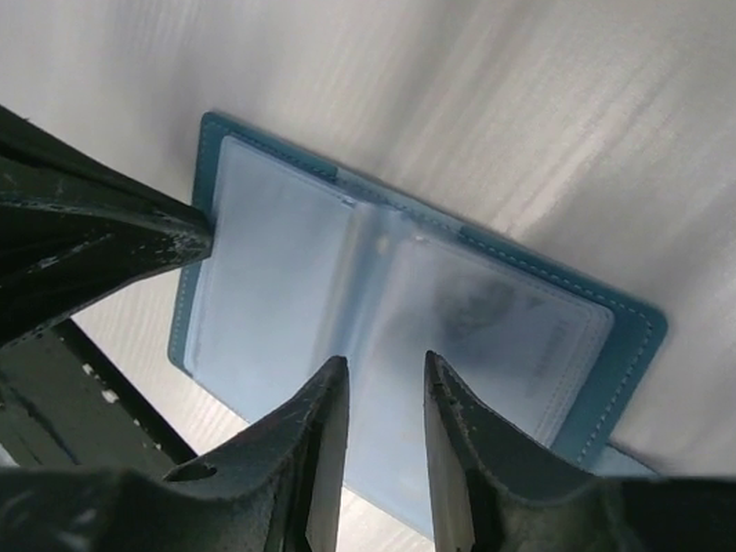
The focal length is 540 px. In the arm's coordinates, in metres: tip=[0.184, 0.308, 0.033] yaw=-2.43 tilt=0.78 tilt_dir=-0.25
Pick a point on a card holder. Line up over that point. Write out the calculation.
Card holder: pixel (276, 275)
Spot straight below the gripper: (412, 349)
Gap right in the image ≈ -0.050 m
Gap up in the image ≈ 0.018 m
Image right, in the arm's axes = (cos(yaw), sin(yaw)) = (cos(-2.43), sin(-2.43)) = (-0.757, -0.653)
Image up, in the arm's axes = (-sin(yaw), cos(yaw)) = (0.653, -0.757)
Move = gap right · image right + gap up · image up = -0.050 · (-0.757, -0.653) + 0.018 · (0.653, -0.757) = (0.050, 0.019) m
Target = tip + move = (0.184, 0.308) + (0.050, 0.019) = (0.234, 0.327) m
Distance to move = √(0.050² + 0.019²) = 0.053 m
Lined up before moving (within 0.02 m)? 0.053 ≥ 0.02, so no
